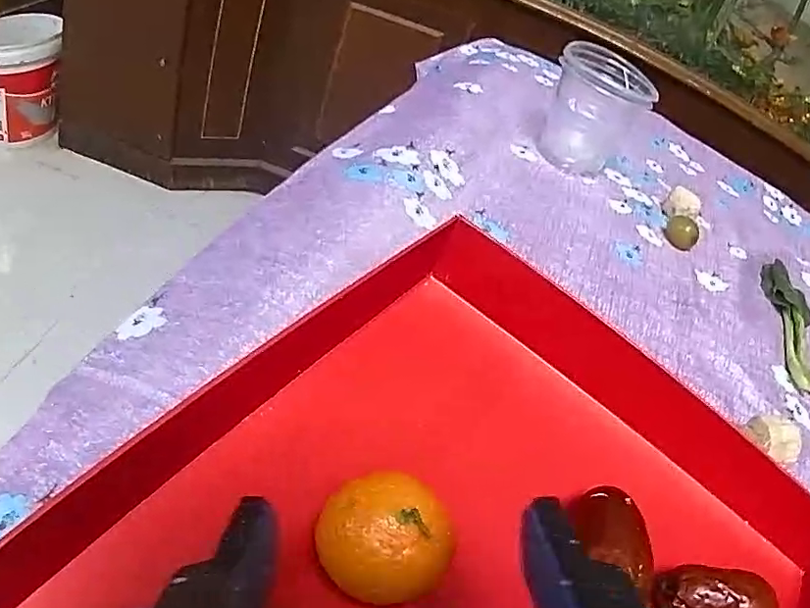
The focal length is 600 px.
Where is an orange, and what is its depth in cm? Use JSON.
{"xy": [384, 537], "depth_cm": 14.4}
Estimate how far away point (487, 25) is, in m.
1.142
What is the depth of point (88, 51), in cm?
125.2
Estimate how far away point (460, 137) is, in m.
0.384
